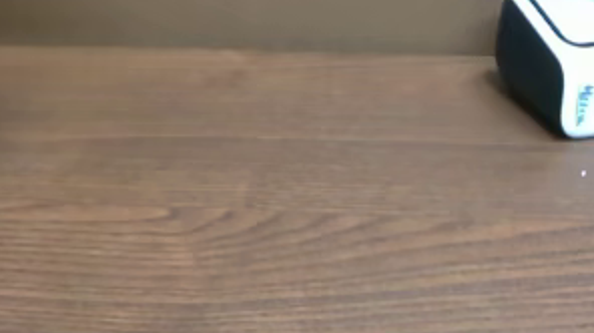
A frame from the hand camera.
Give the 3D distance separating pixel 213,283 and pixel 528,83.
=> 30.6 cm
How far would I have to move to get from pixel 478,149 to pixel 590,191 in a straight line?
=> 7.8 cm
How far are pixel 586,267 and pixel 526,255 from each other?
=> 3.1 cm
